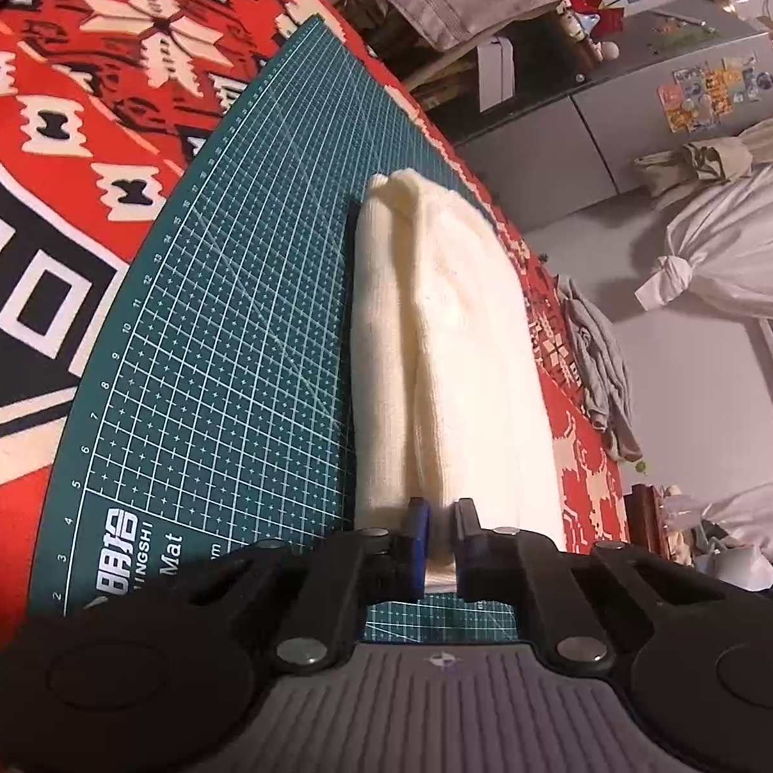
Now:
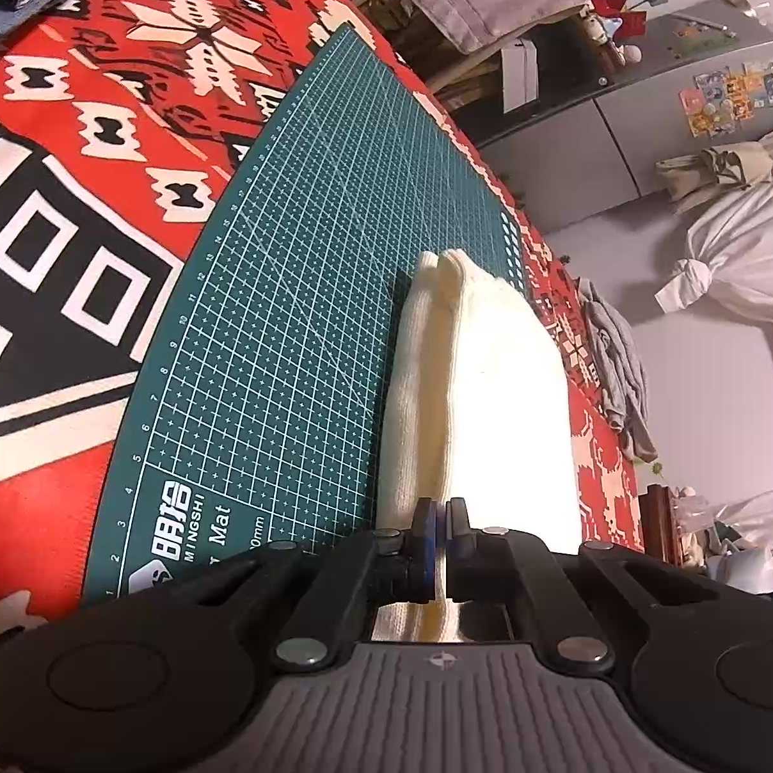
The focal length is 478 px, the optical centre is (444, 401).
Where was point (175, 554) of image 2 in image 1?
[122, 589]
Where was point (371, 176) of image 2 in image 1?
[338, 170]
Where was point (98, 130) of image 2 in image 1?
[42, 125]
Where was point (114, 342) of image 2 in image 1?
[51, 354]
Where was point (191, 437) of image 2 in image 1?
[136, 458]
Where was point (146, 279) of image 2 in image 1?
[88, 284]
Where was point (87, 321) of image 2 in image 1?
[22, 332]
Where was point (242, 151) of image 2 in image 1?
[198, 144]
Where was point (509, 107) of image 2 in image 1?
[485, 105]
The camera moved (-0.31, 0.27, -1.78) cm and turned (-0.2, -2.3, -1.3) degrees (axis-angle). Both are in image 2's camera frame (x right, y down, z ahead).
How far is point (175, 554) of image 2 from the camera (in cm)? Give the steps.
Match in image 1: (122, 589)
Lens distortion: too large to triangulate
Depth by eye ≈ 12.0 cm
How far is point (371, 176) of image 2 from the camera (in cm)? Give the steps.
Match in image 1: (338, 170)
Lens distortion: too large to triangulate
Depth by eye ≈ 27.6 cm
